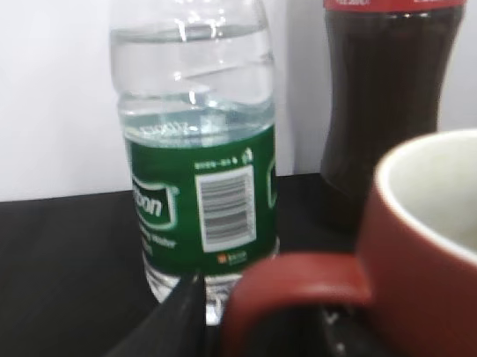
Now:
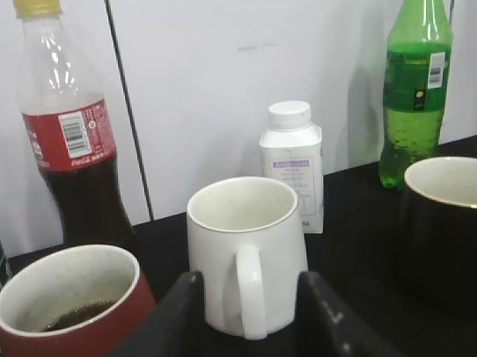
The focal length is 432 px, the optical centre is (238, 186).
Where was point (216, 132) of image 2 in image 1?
out of view
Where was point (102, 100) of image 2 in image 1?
out of view
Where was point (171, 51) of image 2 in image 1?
out of view
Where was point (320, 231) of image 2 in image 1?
out of view
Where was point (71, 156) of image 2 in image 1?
out of view
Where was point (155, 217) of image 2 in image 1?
hidden
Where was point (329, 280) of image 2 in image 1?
out of view
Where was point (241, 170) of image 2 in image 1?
out of view
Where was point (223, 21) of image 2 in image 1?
out of view
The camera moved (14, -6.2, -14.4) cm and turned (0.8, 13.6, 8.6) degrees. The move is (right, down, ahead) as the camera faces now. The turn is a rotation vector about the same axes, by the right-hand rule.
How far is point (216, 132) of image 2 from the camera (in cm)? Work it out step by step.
Same point in image 1: out of view, so can't triangulate
Depth ≈ 47.0 cm
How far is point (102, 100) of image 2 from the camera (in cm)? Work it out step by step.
Same point in image 1: out of view, so can't triangulate
Depth ≈ 33.9 cm
